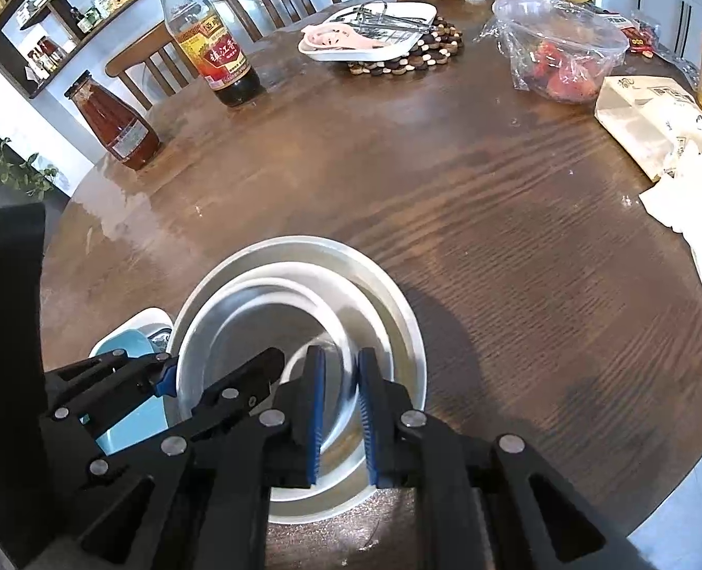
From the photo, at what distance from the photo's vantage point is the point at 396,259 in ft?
0.68

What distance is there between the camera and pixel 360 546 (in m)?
0.14

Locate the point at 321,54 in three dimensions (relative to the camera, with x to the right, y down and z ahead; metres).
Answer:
(-0.031, -0.252, 0.284)

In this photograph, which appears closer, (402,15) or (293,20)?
(402,15)

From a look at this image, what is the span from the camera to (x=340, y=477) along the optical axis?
0.11 metres

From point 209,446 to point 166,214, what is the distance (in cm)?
31.9

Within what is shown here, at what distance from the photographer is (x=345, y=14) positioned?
0.975ft

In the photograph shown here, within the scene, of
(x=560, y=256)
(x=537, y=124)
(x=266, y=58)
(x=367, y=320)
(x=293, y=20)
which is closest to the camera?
(x=367, y=320)

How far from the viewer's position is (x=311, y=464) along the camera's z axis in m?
0.07

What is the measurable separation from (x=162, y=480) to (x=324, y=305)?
0.278 ft

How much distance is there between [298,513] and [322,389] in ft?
0.22

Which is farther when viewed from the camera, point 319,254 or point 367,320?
point 319,254

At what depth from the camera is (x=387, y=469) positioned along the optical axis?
6.7 centimetres

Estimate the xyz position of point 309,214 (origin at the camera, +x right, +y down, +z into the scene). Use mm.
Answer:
(-32, -56, 245)

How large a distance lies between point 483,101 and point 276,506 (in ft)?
1.10

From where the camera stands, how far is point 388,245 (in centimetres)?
21.4

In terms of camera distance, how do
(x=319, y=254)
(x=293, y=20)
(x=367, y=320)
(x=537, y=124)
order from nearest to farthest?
(x=367, y=320) < (x=319, y=254) < (x=537, y=124) < (x=293, y=20)

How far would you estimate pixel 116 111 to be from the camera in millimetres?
311

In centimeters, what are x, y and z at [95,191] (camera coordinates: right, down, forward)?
(-48.1, -17.4, 44.1)

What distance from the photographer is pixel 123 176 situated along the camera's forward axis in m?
0.41

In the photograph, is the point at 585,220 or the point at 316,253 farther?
the point at 585,220

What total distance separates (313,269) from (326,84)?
291mm

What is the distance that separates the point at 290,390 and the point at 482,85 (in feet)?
1.05
